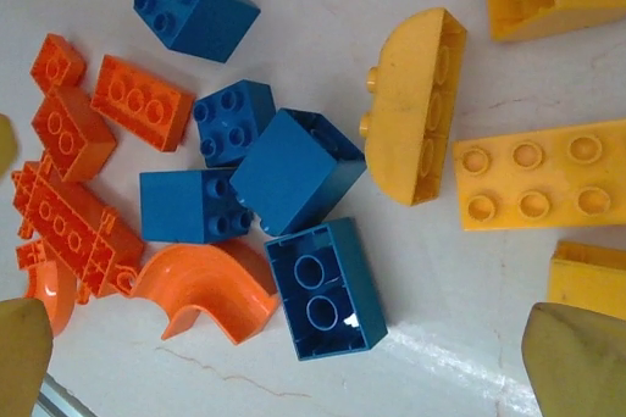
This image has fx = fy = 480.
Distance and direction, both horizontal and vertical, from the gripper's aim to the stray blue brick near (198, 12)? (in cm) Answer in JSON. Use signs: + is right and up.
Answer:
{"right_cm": -3.7, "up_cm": 3.5}
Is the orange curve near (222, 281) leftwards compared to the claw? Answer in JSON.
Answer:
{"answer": true}
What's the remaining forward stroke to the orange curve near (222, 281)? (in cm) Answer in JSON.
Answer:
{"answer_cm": 10.2}
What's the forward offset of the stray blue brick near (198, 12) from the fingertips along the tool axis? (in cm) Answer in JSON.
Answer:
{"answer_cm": 13.4}
